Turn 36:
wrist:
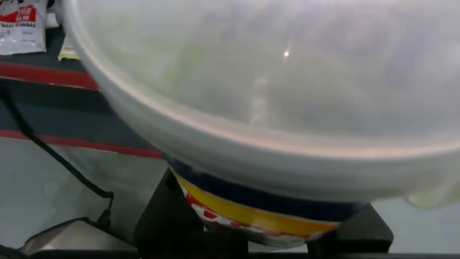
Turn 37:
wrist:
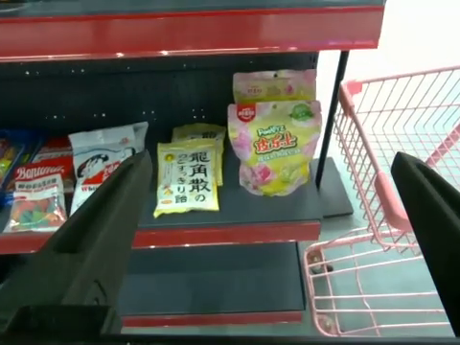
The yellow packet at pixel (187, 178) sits 67.7 cm from the camera.
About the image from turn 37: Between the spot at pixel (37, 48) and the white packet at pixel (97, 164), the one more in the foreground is the spot at pixel (37, 48).
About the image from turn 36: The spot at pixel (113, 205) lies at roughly 94.1 cm from the camera.
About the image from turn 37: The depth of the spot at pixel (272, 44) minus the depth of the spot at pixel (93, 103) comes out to -45.5 cm.
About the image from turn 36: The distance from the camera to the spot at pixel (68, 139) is 91.7 cm.
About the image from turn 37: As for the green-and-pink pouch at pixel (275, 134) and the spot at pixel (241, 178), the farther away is the spot at pixel (241, 178).
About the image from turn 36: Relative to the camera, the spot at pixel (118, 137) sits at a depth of 92.1 cm.
